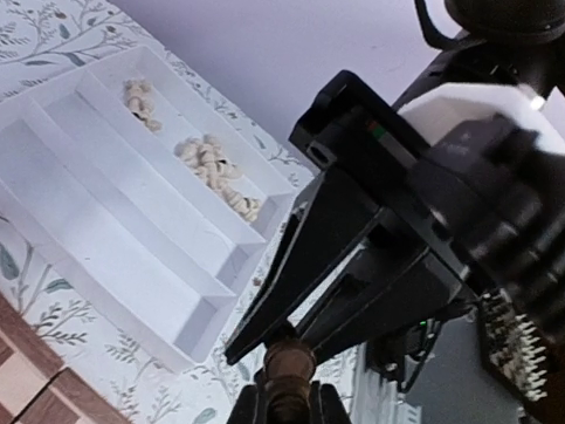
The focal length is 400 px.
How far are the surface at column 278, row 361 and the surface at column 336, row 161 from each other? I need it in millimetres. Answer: Around 65 mm.
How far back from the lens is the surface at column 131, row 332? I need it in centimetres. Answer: Around 27.9 cm.
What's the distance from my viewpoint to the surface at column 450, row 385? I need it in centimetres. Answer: Around 54.0 cm.
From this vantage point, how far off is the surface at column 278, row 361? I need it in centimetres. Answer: 11.4 cm.
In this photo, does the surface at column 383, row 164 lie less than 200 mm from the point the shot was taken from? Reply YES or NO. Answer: YES
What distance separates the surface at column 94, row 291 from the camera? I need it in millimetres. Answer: Approximately 264 mm.
